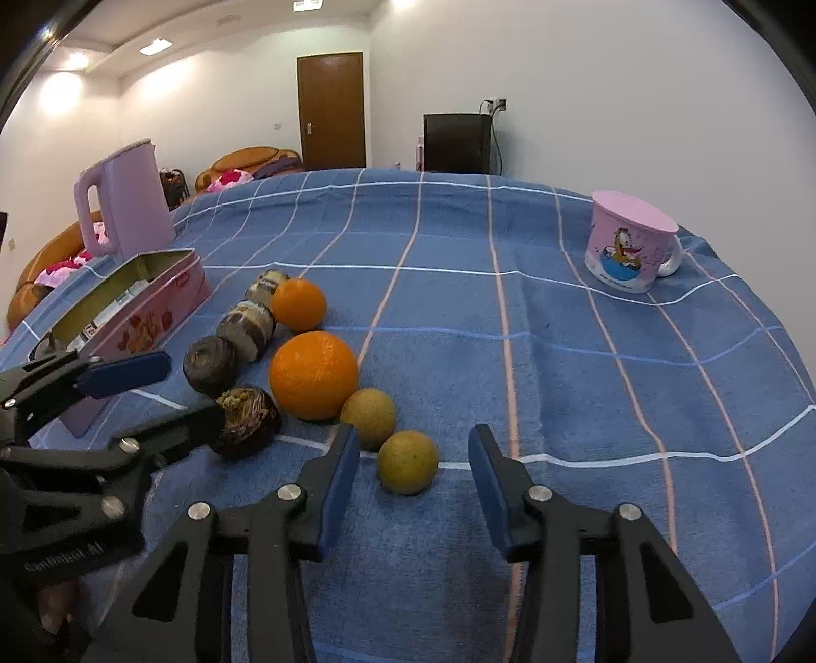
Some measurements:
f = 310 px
Which is the wider of the two in real life, the yellow-green fruit at (406, 463) or the orange at (312, 371)?
(1) the orange
(2) the yellow-green fruit
(1)
Seen from the wrist camera, is moving the orange at (312, 371) toward the blue checked cloth at (672, 401) a move to the right or to the left?
(1) left
(2) right
(2)
Seen from the wrist camera, is moving the cartoon mug toward the yellow-green fruit at (406, 463) a move to the right or to the left?
(1) right
(2) left
(2)
Looking at the blue checked cloth at (672, 401), would the cartoon mug have to come closer to the camera or go farther from it to end up there?
(1) farther
(2) closer
(2)
To drag the cartoon mug across to the blue checked cloth at (672, 401), does it go up or down in the image?
(1) down
(2) up
(1)
If the gripper picked up the cartoon mug, would it bring it closer to the camera or farther from the camera to place it at the orange at (312, 371)?
(1) closer
(2) farther
(1)
With respect to the picture, does the cartoon mug head down or up to reach the yellow-green fruit at (406, 463)?
(1) down
(2) up
(1)
Judging by the image, which way, down or up, should the orange at (312, 371) go to reach the cartoon mug?
(1) up
(2) down
(1)
